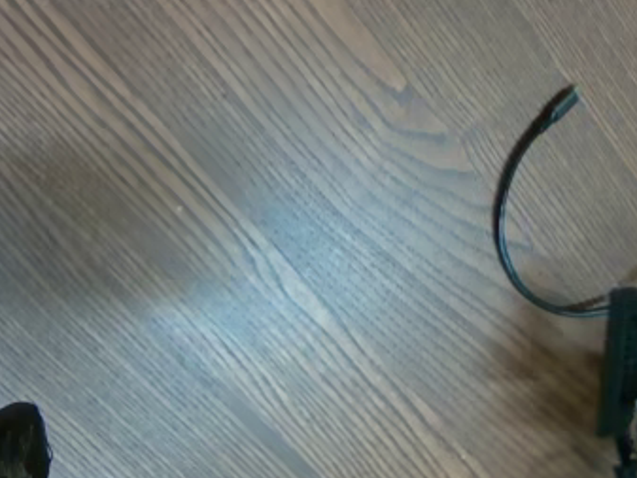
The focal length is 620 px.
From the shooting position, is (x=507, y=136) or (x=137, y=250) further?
(x=507, y=136)

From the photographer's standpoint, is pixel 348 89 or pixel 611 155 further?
pixel 611 155

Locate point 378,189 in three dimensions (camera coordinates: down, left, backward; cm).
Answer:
(-2.9, -3.6, -35.8)

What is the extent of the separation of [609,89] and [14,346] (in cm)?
38.6

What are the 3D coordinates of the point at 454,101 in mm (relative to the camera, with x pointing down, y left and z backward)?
(-84, -83, -367)

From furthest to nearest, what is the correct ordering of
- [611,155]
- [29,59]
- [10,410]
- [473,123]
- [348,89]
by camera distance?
[611,155] > [473,123] > [348,89] > [29,59] > [10,410]

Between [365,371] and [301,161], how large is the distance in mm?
129

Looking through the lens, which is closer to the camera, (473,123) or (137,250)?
(137,250)

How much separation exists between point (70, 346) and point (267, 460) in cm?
12.4

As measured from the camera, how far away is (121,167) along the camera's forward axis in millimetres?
320

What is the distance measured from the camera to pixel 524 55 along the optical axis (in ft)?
1.24

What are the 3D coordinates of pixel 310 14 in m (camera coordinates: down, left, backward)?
(-0.125, 0.004, -0.340)

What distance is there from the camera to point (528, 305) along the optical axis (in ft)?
1.28

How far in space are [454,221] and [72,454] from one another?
24.7cm

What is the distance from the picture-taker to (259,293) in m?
0.34

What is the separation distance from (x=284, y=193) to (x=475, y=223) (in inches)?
4.79

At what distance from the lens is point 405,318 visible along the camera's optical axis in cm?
36.8

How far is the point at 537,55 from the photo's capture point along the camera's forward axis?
0.38 m

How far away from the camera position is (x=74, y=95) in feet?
1.02

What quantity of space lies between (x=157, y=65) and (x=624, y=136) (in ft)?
0.99

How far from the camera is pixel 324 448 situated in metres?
0.36

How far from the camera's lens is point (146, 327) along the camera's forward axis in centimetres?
32.9

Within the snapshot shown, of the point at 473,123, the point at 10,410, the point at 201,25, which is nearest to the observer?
the point at 10,410
